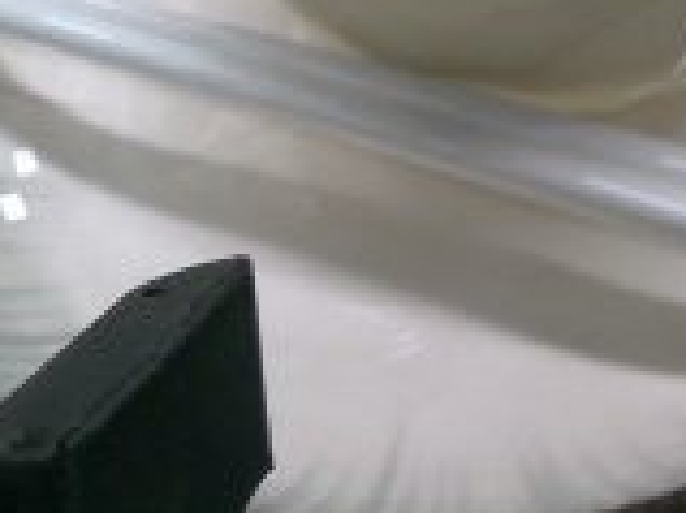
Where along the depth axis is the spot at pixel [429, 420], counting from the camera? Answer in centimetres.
13.7 cm.
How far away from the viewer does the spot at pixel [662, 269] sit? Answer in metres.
0.147 m.
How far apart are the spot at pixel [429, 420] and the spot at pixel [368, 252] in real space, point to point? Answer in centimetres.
3.3 cm.
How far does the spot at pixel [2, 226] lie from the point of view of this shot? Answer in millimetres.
159 mm.
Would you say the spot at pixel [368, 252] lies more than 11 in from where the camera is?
No.
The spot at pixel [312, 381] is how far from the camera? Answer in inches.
5.7 in.
